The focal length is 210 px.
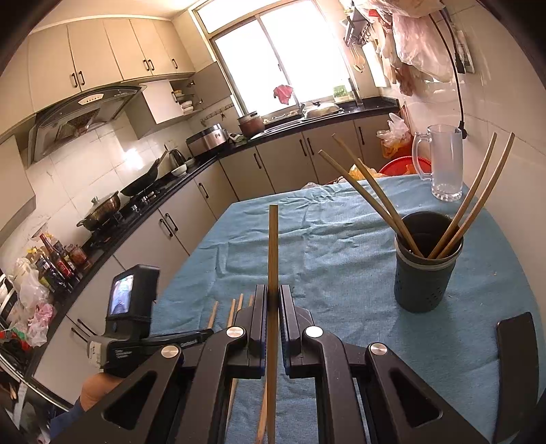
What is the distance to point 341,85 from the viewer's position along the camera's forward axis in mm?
1407

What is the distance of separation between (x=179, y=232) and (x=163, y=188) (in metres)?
0.341

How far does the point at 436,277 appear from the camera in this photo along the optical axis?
0.157 metres

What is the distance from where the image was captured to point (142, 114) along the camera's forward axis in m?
1.277

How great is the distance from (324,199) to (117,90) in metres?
1.407

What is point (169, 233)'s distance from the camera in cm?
114.0

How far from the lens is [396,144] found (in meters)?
0.939

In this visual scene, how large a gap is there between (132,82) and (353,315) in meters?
1.846

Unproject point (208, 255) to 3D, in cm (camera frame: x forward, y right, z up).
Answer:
(48.8, -14.4, -4.5)

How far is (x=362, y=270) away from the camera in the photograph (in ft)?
0.962

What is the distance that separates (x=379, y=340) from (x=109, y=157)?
1.864 metres

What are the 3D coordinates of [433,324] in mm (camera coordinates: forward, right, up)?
(178, 198, -106)

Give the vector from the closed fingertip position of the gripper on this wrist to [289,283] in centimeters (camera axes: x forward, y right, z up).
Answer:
(19.8, 3.1, -3.8)

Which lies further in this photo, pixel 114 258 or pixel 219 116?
pixel 219 116

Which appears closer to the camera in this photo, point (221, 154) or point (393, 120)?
point (393, 120)

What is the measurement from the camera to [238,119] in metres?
1.702

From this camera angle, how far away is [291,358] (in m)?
0.064

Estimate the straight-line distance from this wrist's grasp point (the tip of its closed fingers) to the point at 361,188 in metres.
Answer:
0.123

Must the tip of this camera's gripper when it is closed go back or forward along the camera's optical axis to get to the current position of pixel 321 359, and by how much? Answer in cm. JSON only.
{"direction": "back", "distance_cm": 6.9}

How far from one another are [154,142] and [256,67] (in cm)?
122.5

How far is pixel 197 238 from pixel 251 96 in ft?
4.955

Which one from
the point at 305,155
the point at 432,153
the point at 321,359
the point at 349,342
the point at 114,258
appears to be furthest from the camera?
the point at 305,155

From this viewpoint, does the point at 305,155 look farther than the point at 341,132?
Yes

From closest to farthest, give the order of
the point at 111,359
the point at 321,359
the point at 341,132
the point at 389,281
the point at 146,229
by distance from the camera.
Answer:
1. the point at 321,359
2. the point at 111,359
3. the point at 389,281
4. the point at 146,229
5. the point at 341,132

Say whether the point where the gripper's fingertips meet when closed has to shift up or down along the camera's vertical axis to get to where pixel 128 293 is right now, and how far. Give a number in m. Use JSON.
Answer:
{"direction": "down", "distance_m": 0.020}

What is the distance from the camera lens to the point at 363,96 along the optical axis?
135.8cm

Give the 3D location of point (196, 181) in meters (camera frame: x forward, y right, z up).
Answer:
(1.379, -0.513, 0.386)
